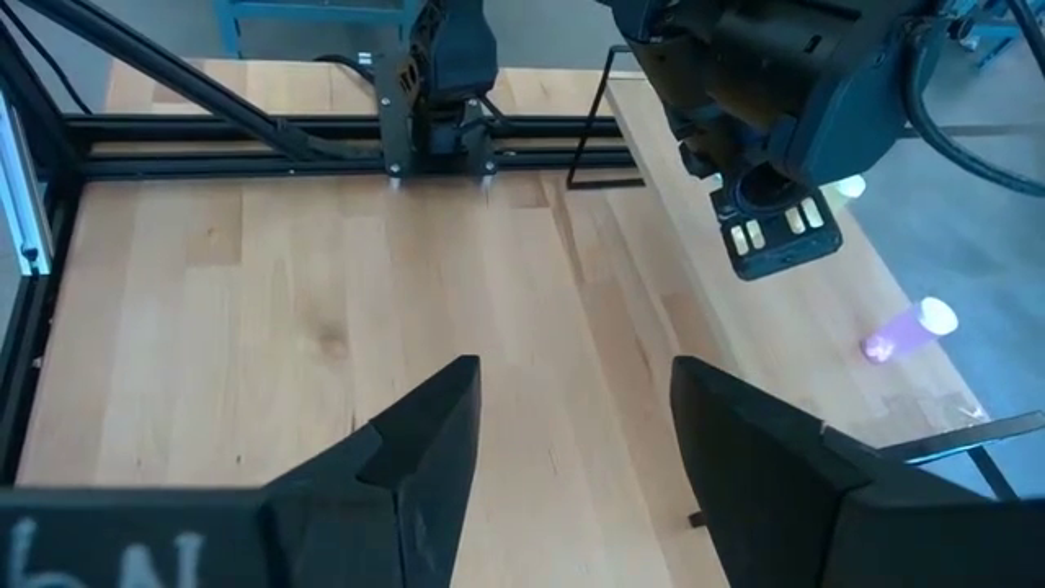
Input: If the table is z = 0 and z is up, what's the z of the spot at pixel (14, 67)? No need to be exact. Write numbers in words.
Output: Five inches
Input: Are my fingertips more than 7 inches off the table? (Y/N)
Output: Y
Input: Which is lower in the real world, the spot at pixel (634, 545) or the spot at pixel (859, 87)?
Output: The spot at pixel (634, 545)
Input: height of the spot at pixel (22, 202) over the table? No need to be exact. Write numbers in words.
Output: Two inches
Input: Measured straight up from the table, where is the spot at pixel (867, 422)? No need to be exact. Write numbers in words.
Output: Six inches
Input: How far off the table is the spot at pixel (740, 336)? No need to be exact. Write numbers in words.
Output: Six inches
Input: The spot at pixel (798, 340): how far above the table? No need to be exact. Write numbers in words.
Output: Six inches
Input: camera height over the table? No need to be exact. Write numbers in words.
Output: Eighteen inches
